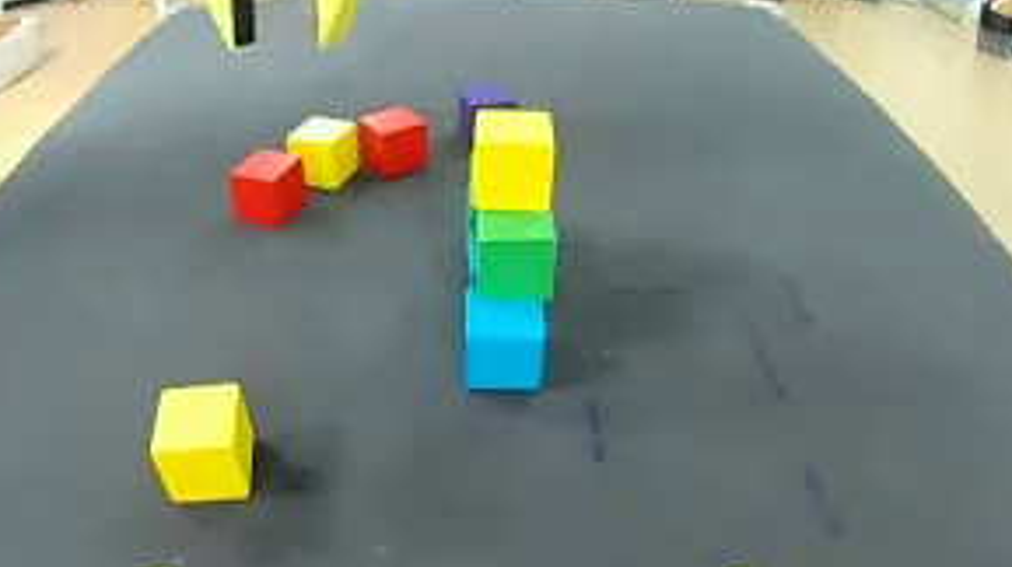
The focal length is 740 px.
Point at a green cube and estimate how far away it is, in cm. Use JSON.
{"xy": [513, 243], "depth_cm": 27.6}
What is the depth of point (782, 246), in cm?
38.0
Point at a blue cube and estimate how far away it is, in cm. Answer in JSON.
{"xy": [506, 334], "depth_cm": 28.2}
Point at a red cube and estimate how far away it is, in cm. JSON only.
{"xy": [271, 176], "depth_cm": 37.3}
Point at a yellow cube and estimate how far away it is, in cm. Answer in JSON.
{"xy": [201, 428], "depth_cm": 24.0}
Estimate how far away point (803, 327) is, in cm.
33.0
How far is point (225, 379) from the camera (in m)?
0.301
